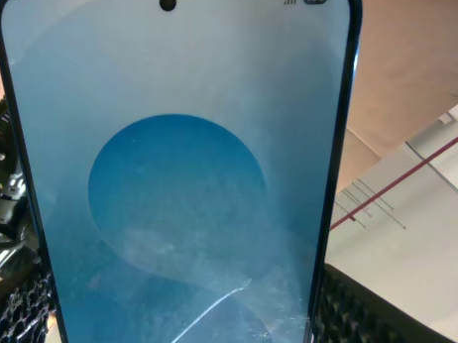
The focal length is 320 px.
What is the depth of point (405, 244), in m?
2.34
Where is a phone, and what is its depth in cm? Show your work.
Pixel: (178, 83)
Opposite edges: (22, 164), (338, 164)
Apparent size = 338 - 22 = 316 px
Real size: about 7.8 cm
Depth = focal length * real size / apparent size = 320 * 7.8 / 316 = 7.9 cm
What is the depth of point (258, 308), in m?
0.09
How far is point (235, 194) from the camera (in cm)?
8.1
